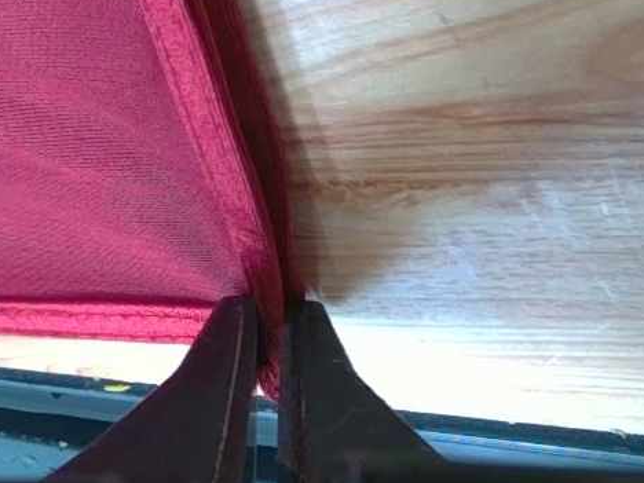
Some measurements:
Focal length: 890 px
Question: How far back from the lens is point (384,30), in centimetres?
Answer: 10 centimeters

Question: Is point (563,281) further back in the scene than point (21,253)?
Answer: no

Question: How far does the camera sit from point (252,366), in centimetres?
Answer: 11 centimeters

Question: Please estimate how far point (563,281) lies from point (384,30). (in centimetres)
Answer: 5 centimeters

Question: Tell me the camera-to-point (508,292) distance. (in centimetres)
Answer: 13 centimeters

